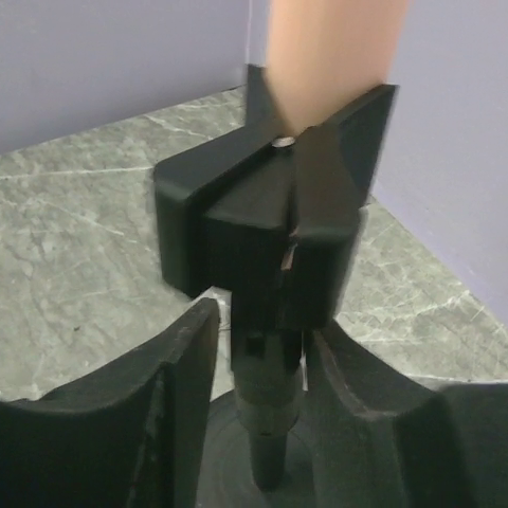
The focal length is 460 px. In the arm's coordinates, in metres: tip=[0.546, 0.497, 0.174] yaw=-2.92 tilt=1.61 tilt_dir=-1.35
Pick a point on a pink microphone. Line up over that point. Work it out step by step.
Pink microphone: pixel (332, 58)
Going straight down, the gripper lands at: (258, 309)
Offset right in the image: about 0.018 m
Offset up in the image: about 0.019 m
Image right, in the arm's axes = (cos(yaw), sin(yaw)) = (cos(-2.92), sin(-2.92)) = (-0.976, -0.220)
Image up, in the arm's axes = (-sin(yaw), cos(yaw)) = (0.220, -0.976)
Move = offset right * image right + offset up * image up = 0.018 * (-0.976, -0.220) + 0.019 * (0.220, -0.976) = (-0.013, -0.023) m
New position = tip + move = (0.546, 0.497) + (-0.013, -0.023) = (0.533, 0.474) m
Distance to move = sqrt((-0.013)^2 + (-0.023)^2) = 0.026 m
Lined up to begin with (within 0.02 m)? 0.026 >= 0.02, so no
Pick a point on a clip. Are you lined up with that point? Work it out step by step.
Clip: pixel (274, 228)
Going straight down, the gripper lands at: (258, 309)
Offset right in the image: about 0.005 m
Offset up in the image: about -0.028 m, after correcting for the viewing angle (in raw pixels, the point is above the landing spot)
Image right, in the arm's axes = (cos(yaw), sin(yaw)) = (cos(-2.92), sin(-2.92)) = (-0.976, -0.220)
Image up, in the arm's axes = (-sin(yaw), cos(yaw)) = (0.220, -0.976)
Move = offset right * image right + offset up * image up = 0.005 * (-0.976, -0.220) + (-0.028) * (0.220, -0.976) = (-0.011, 0.026) m
New position = tip + move = (0.546, 0.497) + (-0.011, 0.026) = (0.535, 0.523) m
Distance to move = sqrt((-0.011)^2 + 0.026^2) = 0.028 m
Lined up (within 0.02 m)? 0.028 >= 0.02, so no
